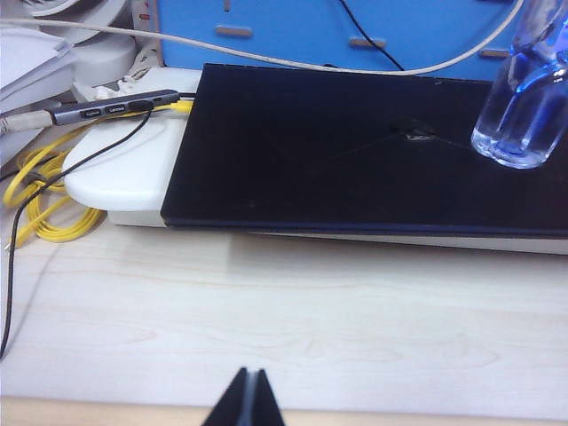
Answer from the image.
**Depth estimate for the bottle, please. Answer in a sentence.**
It's 29.9cm away.

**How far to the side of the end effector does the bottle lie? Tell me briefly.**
From here, 17.7cm to the right.

